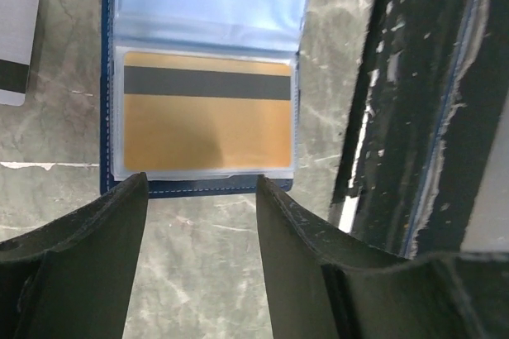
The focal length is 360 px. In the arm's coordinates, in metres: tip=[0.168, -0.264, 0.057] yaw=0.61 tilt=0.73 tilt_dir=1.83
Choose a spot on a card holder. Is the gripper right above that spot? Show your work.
Card holder: at (205, 0)
Spot straight below the gripper: (187, 167)
Error right in the picture ≈ 0.010 m
Error up in the picture ≈ 0.079 m
Picture right, in the arm's axes = (cos(yaw), sin(yaw)) = (cos(0.61), sin(0.61)) = (0.820, 0.573)
Picture up, in the arm's axes = (-sin(yaw), cos(yaw)) = (-0.573, 0.820)
Move = error right * picture right + error up * picture up = 0.010 * (0.820, 0.573) + 0.079 * (-0.573, 0.820) = (-0.037, 0.071) m
Target = tip + move = (0.168, -0.264) + (-0.037, 0.071) = (0.131, -0.193) m
Distance to move = sqrt((-0.037)^2 + 0.071^2) = 0.080 m
Lined up (within 0.02 m)? 0.080 >= 0.02, so no
